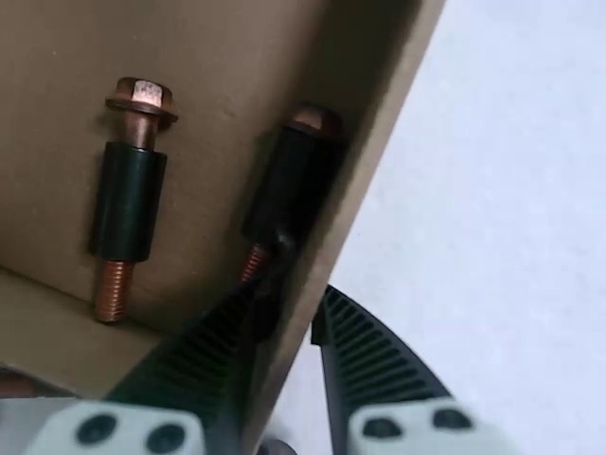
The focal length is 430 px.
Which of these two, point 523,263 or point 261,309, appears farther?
point 523,263

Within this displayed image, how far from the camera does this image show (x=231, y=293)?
0.121 m

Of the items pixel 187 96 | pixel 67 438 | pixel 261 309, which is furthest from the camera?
pixel 187 96

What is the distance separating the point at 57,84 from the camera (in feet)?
0.489

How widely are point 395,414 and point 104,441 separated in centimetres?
5.0

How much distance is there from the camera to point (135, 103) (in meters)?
0.135

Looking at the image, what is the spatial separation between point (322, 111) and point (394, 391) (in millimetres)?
83

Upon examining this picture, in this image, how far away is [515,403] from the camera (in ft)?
0.497

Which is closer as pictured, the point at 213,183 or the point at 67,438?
the point at 67,438

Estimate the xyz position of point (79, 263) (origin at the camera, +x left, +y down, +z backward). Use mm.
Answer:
(83, 13, -153)

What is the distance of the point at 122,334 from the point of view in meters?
0.140

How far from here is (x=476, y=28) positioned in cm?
14.9

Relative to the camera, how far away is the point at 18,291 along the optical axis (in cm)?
14.5

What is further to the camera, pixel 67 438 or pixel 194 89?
pixel 194 89

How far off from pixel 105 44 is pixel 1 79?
0.130ft

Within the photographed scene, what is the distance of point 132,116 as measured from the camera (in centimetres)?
13.8

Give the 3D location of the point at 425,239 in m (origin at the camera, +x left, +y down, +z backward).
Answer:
(-0.041, 0.004, -0.152)

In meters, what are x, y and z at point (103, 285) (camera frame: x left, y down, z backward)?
(0.069, 0.019, -0.142)

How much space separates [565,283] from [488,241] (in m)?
0.031

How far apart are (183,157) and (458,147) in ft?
0.318

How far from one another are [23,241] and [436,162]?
0.149 m

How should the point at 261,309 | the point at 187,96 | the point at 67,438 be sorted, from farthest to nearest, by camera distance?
the point at 187,96 > the point at 261,309 > the point at 67,438

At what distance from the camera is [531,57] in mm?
149
